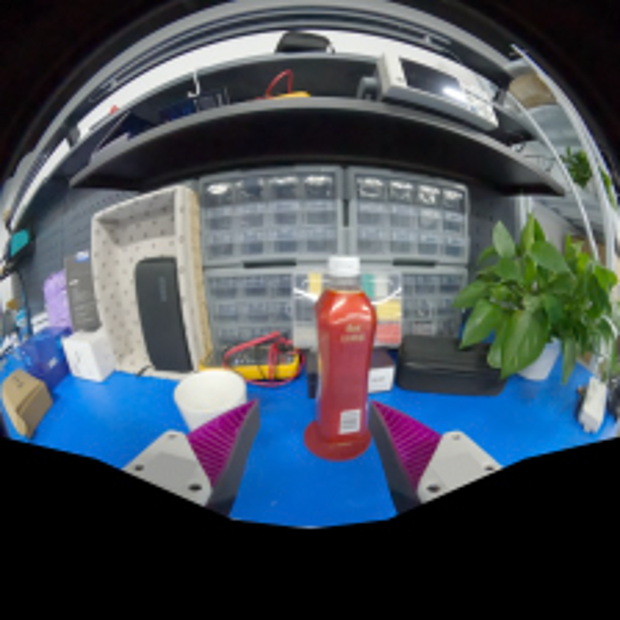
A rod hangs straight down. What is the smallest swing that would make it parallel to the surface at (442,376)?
6 degrees
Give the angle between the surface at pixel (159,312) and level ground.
88 degrees
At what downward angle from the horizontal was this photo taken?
16 degrees
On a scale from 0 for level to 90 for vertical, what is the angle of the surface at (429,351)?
5 degrees
